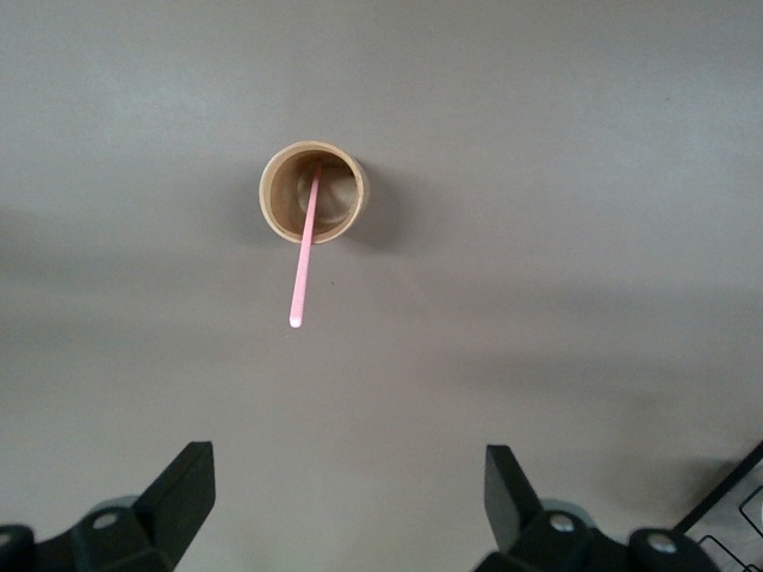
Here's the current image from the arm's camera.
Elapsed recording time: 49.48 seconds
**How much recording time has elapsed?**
The elapsed recording time is 49.48 seconds.

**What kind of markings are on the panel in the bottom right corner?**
Black angular lines

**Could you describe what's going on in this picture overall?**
A round tan cup sits on a plain grey surface with a slim pink stick leaning out of it. Two black gripper fingers reach in from the bottom edge, and part of a dark-edged panel shows in the lower right corner.

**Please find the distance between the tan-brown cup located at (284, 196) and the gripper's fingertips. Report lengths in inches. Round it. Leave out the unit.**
12

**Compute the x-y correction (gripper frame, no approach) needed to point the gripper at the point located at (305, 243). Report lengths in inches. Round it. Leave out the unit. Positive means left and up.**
2, 3

